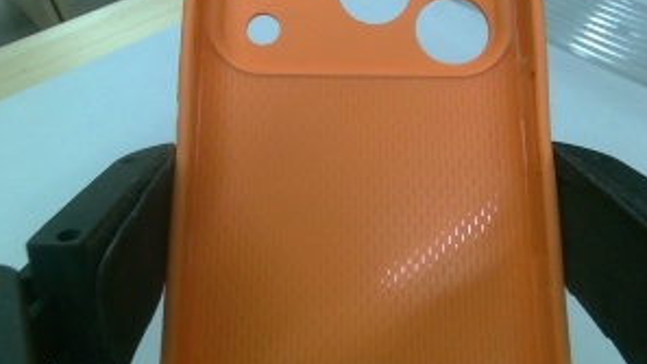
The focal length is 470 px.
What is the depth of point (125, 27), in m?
0.394
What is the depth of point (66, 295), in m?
0.063
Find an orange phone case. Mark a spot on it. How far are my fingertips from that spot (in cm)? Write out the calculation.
Where the fingertips would meet: pixel (354, 173), depth ≈ 11.4 cm
Orange phone case: pixel (367, 282), depth ≈ 8.5 cm
Ahead = object depth - fingertip depth = 8.5 - 11.4 = -2.9 cm
Right of the fingertips ≈ 0.0 cm
Down from the fingertips ≈ 1.8 cm
Straight-line distance = sqrt(ahead^2 + right^2 + down^2) = sqrt((-2.9)^2 + 0.0^2 + 1.8^2) = 3.4 cm
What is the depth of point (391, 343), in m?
0.083
